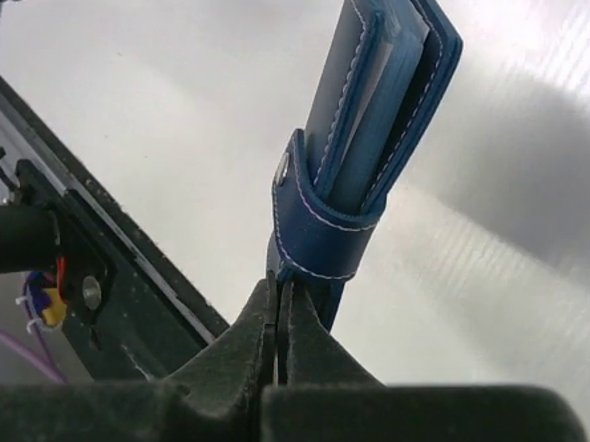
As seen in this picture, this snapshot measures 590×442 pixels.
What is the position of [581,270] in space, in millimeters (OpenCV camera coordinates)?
(120, 21, 215)

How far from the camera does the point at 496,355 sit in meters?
0.240

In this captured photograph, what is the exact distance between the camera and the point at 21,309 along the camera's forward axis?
570mm

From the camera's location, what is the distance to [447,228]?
0.252 meters

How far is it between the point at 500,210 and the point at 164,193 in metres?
0.253

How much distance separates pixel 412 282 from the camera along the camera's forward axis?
266mm

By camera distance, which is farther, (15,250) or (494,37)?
(15,250)

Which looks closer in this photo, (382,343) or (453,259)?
(453,259)

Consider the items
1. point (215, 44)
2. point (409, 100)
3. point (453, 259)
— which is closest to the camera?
point (409, 100)

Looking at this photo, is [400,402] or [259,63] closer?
[400,402]

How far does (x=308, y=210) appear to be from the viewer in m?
0.120

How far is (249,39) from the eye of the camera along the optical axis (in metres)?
0.332

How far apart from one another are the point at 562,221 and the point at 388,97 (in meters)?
0.151

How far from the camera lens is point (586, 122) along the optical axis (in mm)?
210

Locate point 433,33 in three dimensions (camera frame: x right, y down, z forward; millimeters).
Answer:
(28, -38, 104)

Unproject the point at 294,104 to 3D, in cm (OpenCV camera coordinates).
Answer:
(0.0, -7.0, 31.1)

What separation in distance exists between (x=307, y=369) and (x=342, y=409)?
2.04 inches

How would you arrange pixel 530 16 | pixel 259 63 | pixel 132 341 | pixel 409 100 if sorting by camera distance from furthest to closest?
pixel 132 341
pixel 259 63
pixel 530 16
pixel 409 100

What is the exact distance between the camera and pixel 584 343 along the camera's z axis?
0.215 metres

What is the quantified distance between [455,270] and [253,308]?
0.520 feet

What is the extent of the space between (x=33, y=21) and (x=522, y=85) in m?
0.491

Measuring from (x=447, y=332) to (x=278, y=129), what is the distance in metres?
0.154

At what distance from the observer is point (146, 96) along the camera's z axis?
15.99 inches
